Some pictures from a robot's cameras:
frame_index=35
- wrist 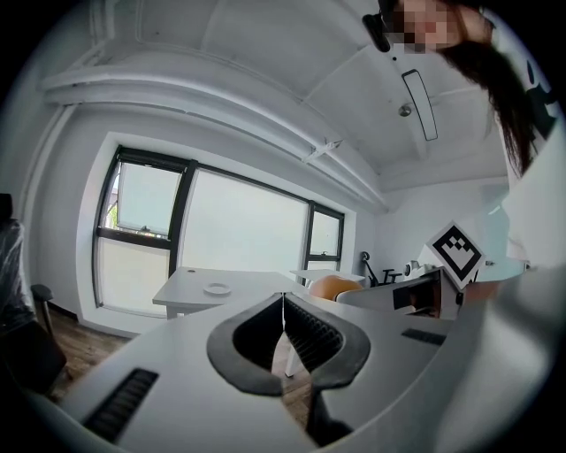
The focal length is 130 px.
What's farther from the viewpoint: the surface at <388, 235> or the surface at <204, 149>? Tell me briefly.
The surface at <388, 235> is more distant.

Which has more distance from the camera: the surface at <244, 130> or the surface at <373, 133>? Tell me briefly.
The surface at <373, 133> is further away.

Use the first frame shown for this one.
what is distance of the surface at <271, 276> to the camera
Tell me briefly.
1.08 m.

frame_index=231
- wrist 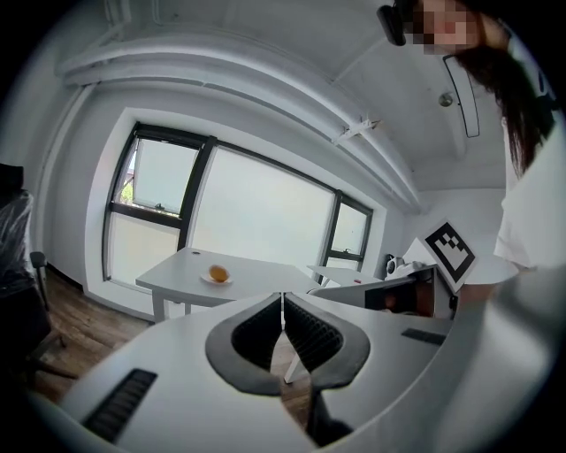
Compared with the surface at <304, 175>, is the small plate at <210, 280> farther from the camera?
No.

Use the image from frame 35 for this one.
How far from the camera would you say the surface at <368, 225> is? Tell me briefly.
Roughly 2.53 m.

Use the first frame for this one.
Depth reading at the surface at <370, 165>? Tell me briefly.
The surface at <370, 165> sits about 2.61 m away.

